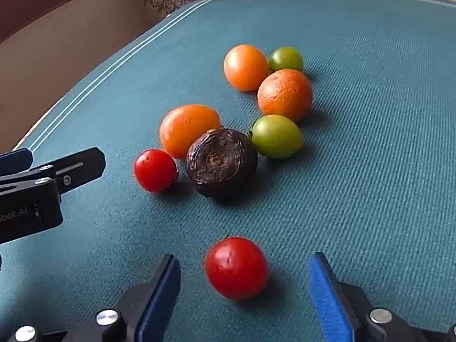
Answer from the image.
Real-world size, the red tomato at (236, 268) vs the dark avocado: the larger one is the dark avocado.
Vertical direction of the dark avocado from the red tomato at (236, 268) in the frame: up
